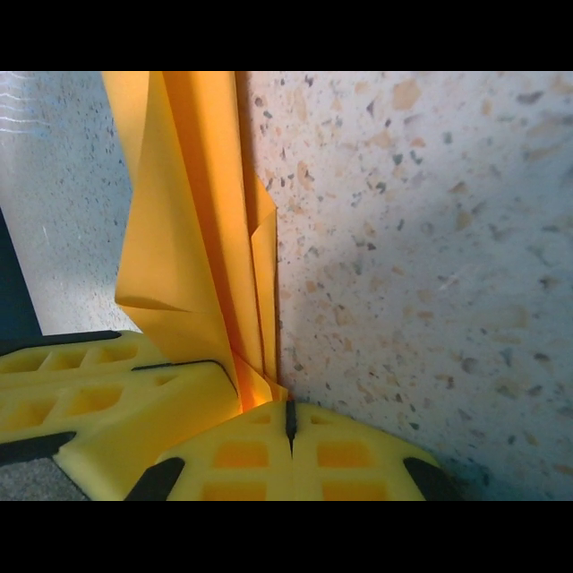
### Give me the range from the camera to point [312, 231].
I'd estimate 3 inches.

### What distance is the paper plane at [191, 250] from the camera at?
Depth: 3 inches.

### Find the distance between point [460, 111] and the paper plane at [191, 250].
2 inches

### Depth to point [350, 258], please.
Point [350, 258] sits about 3 inches away.

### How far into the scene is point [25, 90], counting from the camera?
It's roughly 9 inches from the lens.

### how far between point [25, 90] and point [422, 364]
About 11 inches apart.

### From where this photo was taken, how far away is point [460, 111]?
Its depth is about 2 inches.

